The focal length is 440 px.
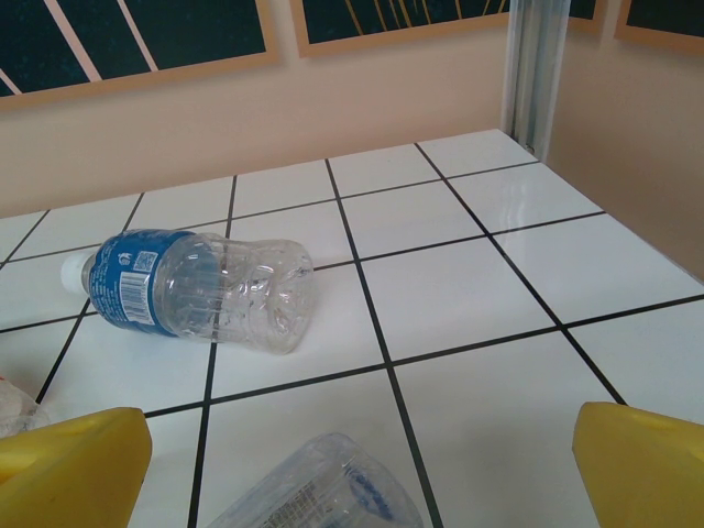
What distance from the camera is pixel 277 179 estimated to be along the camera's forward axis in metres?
0.444

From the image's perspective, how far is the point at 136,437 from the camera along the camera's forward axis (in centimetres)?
8.9

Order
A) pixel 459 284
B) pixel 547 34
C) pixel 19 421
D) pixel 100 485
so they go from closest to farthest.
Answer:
1. pixel 100 485
2. pixel 19 421
3. pixel 459 284
4. pixel 547 34

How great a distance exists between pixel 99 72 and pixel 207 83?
0.097 meters

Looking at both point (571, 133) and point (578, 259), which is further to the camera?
point (571, 133)

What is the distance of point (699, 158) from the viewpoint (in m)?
0.305

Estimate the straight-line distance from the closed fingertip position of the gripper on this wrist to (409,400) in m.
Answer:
0.130

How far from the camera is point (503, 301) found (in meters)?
0.264

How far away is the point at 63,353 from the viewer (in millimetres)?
275

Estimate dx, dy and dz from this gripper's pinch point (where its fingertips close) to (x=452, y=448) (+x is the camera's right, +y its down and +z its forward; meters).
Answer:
(0.043, 0.046, 0.100)

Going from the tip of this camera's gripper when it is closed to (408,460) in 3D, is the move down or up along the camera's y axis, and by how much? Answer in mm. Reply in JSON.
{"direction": "down", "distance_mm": 50}

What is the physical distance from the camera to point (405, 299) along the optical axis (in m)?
0.276

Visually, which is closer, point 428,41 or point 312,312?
point 312,312

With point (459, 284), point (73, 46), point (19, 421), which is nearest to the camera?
point (19, 421)

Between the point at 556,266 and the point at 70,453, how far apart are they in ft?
0.924

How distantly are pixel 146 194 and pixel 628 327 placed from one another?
0.442 m

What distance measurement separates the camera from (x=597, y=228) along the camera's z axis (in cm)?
31.3

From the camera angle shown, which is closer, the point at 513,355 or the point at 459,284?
the point at 513,355

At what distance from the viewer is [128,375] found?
0.253 m

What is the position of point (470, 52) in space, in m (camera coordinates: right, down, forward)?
(0.125, -0.228, 0.455)

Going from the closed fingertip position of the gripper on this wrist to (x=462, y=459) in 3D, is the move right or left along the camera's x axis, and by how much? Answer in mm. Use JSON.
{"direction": "right", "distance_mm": 46}

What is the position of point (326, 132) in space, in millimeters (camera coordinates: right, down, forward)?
(-28, -148, 473)

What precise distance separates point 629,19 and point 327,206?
288 millimetres

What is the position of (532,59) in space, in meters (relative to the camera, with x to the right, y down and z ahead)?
(0.188, -0.217, 0.448)

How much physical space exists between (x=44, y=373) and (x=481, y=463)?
256mm

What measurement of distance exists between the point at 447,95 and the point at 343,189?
0.573ft

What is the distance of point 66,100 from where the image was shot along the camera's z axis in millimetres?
413
